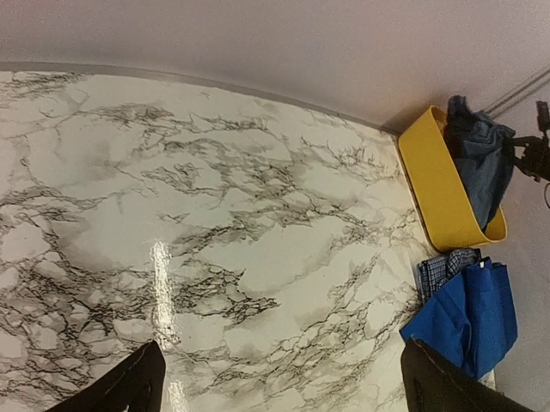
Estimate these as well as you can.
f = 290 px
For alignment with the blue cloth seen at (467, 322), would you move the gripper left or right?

Right.

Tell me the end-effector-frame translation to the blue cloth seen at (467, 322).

Right: 29.9 cm, down: 23.2 cm, forward: 20.7 cm.

